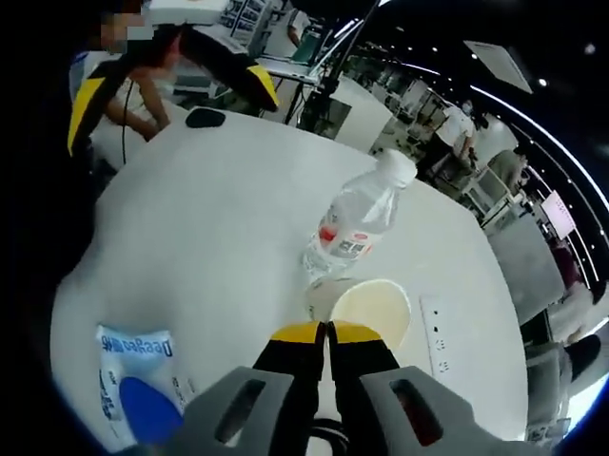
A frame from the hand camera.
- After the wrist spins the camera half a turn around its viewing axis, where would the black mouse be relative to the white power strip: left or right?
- right
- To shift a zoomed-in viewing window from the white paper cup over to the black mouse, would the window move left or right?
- left
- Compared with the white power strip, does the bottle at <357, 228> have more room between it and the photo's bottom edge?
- yes
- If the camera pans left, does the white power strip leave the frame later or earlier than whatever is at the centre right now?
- earlier
